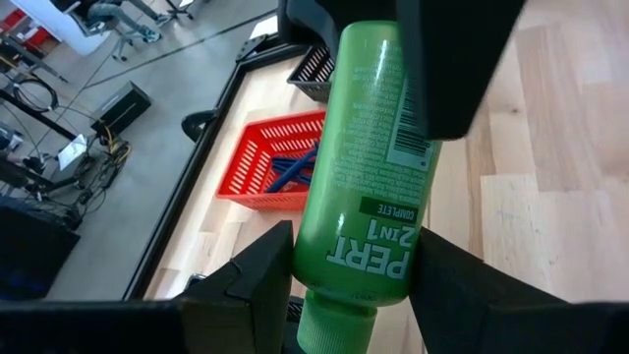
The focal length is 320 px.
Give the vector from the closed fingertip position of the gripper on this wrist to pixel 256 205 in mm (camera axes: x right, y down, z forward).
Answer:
(-82, 10, 262)

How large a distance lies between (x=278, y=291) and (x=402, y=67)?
0.07 metres

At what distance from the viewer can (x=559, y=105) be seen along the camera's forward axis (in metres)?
0.29

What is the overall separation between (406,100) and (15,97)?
4.03 meters

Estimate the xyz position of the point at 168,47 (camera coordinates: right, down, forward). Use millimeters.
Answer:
(-1658, -1475, 3518)

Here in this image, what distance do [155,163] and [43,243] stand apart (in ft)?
2.86

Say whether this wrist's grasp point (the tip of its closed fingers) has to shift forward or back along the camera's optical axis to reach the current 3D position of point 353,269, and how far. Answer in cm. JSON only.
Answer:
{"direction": "back", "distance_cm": 2.4}

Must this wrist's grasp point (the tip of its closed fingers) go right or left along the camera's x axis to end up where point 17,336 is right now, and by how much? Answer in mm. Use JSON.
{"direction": "left", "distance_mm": 45}

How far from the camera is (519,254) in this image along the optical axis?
0.807ft

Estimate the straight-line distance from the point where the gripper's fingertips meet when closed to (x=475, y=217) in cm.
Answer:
21.0

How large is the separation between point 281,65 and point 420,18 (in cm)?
53.9

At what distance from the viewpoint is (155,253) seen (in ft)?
1.44

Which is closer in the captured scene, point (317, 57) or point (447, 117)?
point (447, 117)

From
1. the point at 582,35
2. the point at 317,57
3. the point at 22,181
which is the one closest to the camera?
the point at 582,35

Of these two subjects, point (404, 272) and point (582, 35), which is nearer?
point (404, 272)

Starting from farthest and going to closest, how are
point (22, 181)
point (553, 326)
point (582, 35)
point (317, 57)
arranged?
1. point (22, 181)
2. point (317, 57)
3. point (582, 35)
4. point (553, 326)

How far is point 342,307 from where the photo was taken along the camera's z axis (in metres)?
0.09

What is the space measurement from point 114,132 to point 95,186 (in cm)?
56.4

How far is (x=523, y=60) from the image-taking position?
340mm

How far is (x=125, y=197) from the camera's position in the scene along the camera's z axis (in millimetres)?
2263

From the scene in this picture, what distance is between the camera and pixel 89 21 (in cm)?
371.4

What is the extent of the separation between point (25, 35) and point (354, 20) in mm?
5485

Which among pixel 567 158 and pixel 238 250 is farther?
pixel 238 250

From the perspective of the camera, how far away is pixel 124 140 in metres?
2.78

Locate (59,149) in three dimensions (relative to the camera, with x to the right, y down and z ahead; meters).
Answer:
(-2.440, -0.285, 2.978)

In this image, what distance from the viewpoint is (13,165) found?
244.1 cm

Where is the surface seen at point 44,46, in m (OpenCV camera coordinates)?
(-3.511, -1.717, 4.055)
